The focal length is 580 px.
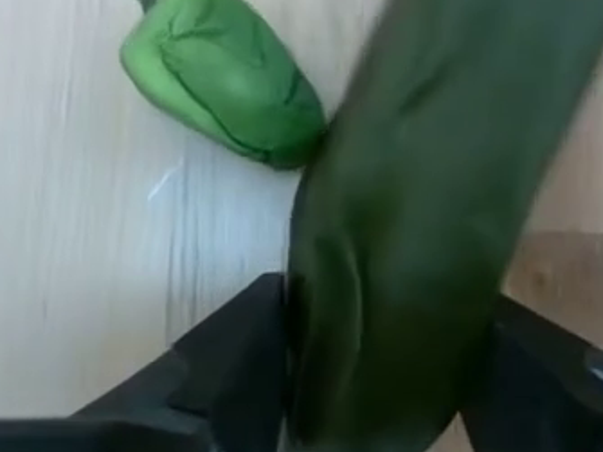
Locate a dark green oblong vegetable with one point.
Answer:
[452,215]

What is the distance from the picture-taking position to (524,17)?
9.3cm

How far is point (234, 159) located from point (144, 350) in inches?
1.64

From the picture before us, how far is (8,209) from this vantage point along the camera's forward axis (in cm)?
11.9

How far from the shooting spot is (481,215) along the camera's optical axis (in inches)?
3.51

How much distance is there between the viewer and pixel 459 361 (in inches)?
3.49

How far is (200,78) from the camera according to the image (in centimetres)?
9.6

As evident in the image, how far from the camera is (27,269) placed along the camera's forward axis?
11.8 cm

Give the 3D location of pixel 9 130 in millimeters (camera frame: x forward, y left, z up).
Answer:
(120, 60, 20)

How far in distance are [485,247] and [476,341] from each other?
14 millimetres

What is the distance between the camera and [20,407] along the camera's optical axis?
11.7 centimetres

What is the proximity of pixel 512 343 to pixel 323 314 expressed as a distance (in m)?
0.03

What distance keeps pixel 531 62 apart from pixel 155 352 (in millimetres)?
87

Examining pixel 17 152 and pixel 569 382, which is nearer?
pixel 569 382

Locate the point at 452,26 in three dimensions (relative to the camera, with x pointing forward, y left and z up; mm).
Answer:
(91, -24, 32)

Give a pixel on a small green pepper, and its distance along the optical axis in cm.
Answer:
(225,67), 9.7 cm

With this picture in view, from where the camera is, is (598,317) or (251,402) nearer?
(251,402)

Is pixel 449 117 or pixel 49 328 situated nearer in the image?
pixel 449 117

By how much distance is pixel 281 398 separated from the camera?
0.312ft
